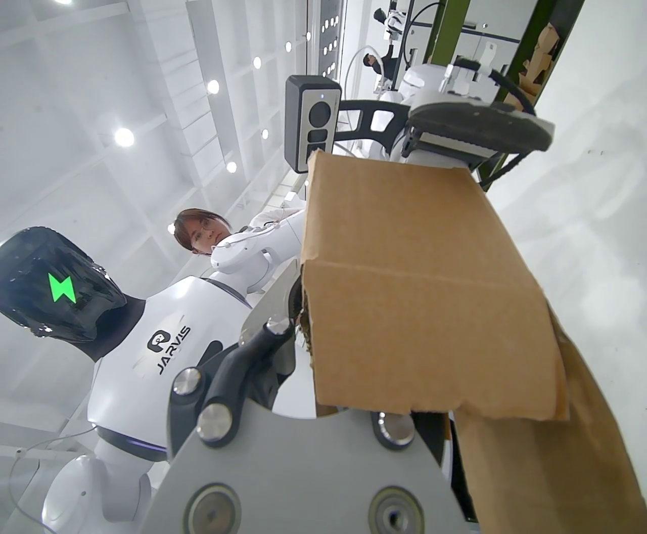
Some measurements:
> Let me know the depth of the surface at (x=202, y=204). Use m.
4.38 meters.
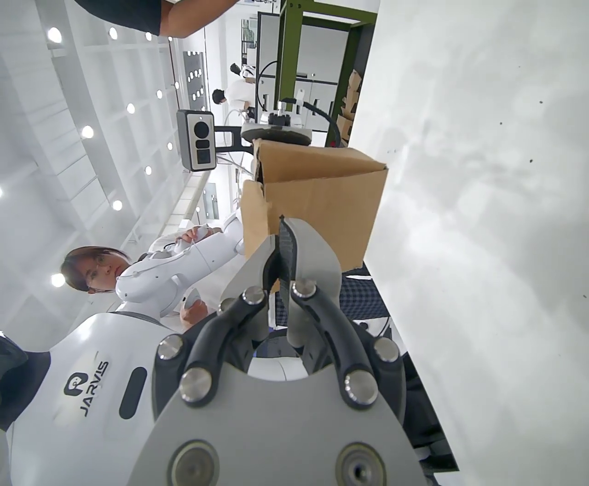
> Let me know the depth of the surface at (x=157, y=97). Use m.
4.98 meters.
